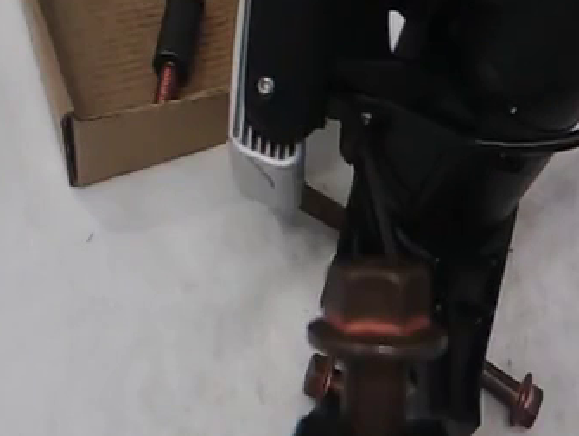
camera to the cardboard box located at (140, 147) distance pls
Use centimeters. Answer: 34.3 centimeters
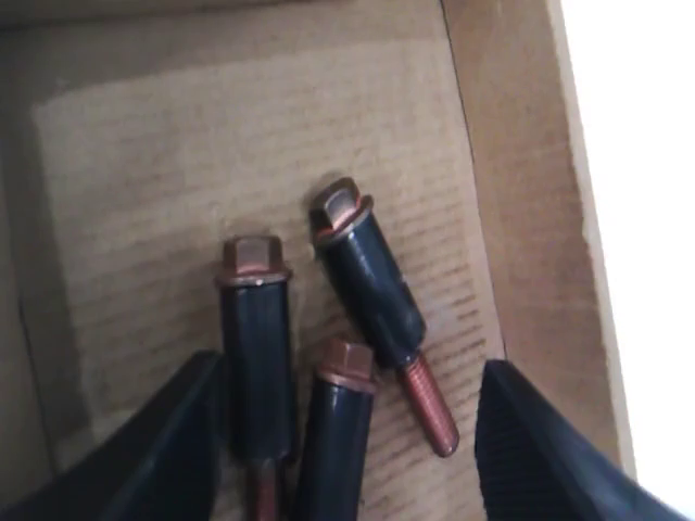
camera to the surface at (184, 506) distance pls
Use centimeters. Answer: 9.5 centimeters
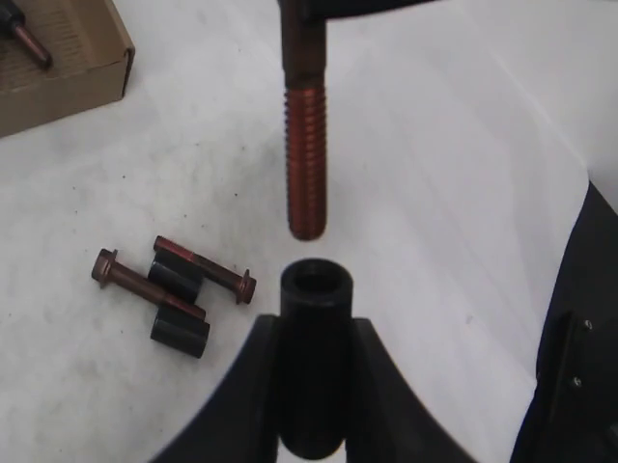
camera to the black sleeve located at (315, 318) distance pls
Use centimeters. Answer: 9.5 centimeters
